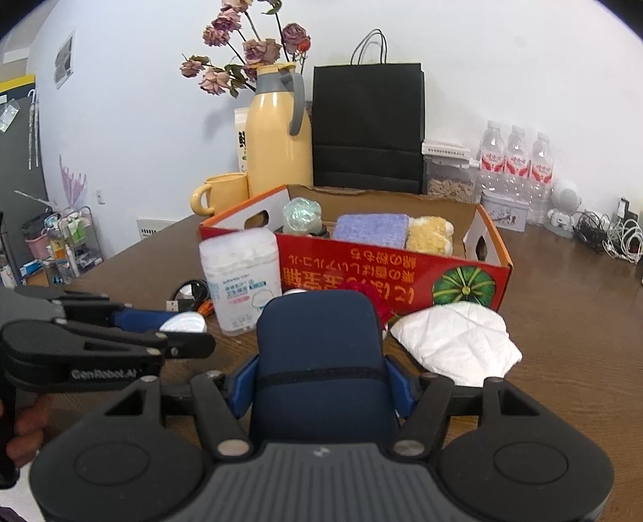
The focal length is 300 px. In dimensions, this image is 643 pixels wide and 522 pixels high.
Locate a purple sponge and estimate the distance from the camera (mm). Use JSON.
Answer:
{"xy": [372, 229], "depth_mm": 369}

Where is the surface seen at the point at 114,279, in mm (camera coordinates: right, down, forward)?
(-316, -13, 374)

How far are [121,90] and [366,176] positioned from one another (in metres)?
1.189

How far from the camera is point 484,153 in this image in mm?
551

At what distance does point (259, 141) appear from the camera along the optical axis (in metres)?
0.527

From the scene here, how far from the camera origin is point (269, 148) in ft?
1.738

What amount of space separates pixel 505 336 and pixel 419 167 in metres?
0.482

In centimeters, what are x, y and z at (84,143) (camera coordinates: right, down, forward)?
(-133.5, -81.7, 112.4)

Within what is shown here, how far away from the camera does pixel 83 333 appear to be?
98 mm

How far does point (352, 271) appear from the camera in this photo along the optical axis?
0.278m

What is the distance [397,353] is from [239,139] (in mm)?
615

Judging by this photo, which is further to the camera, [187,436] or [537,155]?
[537,155]

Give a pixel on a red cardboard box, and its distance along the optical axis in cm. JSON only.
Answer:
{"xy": [402, 273], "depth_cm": 26.1}

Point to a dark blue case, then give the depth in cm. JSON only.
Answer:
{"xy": [322, 353], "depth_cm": 11.7}

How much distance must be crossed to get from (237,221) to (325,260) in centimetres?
16.6

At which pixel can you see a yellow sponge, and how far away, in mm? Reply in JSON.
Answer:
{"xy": [430, 237], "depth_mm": 323}

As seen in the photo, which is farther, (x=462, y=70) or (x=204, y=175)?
(x=204, y=175)

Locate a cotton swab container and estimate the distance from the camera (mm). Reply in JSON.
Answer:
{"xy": [241, 273], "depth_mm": 237}

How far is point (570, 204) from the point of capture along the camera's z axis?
0.489 meters

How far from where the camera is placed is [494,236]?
285 mm

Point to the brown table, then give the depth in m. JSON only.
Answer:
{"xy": [563, 341], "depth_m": 0.235}

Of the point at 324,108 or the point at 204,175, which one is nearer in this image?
the point at 324,108

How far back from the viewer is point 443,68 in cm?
52.0
